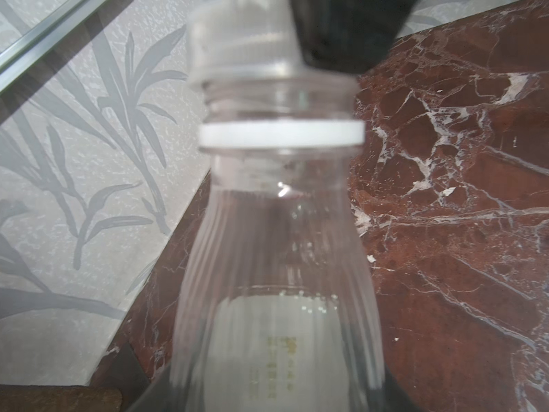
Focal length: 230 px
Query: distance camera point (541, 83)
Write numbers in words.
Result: thirty-two centimetres
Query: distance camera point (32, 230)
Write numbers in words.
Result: forty-three centimetres
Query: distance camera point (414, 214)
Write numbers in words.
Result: thirty-two centimetres
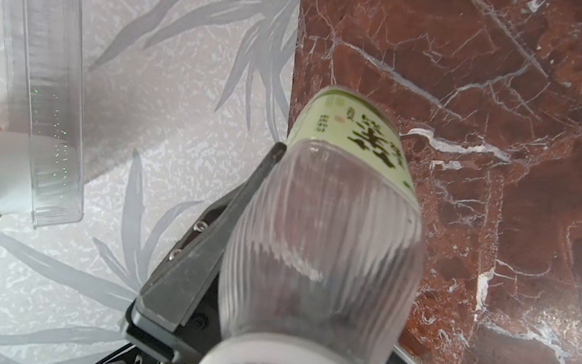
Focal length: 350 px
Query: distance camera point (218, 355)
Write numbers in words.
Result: six centimetres
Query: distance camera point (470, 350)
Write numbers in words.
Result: thirty-four centimetres
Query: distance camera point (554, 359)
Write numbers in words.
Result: twenty-eight centimetres
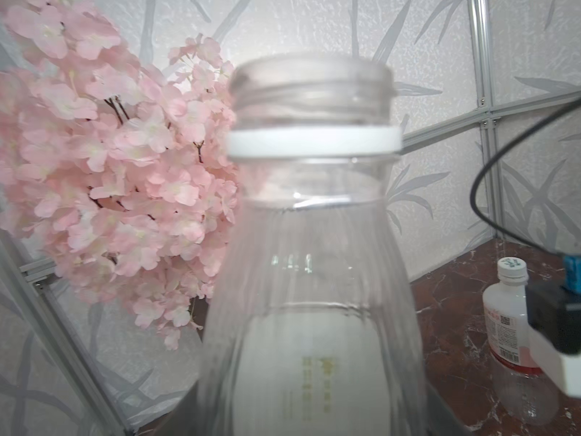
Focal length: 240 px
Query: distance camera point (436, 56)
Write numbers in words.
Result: sixty-seven centimetres
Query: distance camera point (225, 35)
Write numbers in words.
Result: fifty-four centimetres
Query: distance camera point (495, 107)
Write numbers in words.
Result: sixty-eight centimetres
